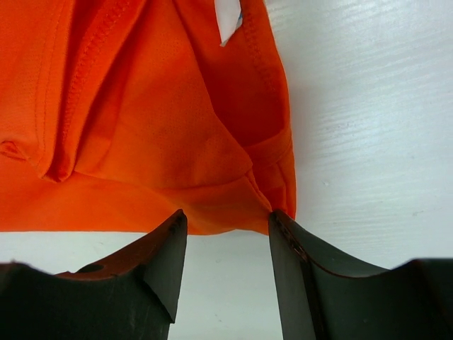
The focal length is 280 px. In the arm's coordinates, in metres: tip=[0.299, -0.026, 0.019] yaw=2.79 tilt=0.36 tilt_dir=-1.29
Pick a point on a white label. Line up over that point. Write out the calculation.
White label: pixel (227, 22)
Spot straight below the gripper: (229, 205)
Gap right in the picture ≈ -0.004 m
Gap up in the picture ≈ 0.090 m
Picture right, in the arm's axes = (cos(yaw), sin(yaw)) = (cos(2.79), sin(2.79)) = (-0.939, 0.344)
Picture up, in the arm's axes = (-sin(yaw), cos(yaw)) = (-0.344, -0.939)
Move = gap right * picture right + gap up * picture up = -0.004 * (-0.939, 0.344) + 0.090 * (-0.344, -0.939) = (-0.027, -0.086) m
New position = tip + move = (0.299, -0.026) + (-0.027, -0.086) = (0.272, -0.112) m
Distance to move = sqrt((-0.027)^2 + (-0.086)^2) = 0.090 m
Lined up before the move (within 0.02 m)? 0.090 >= 0.02, so no
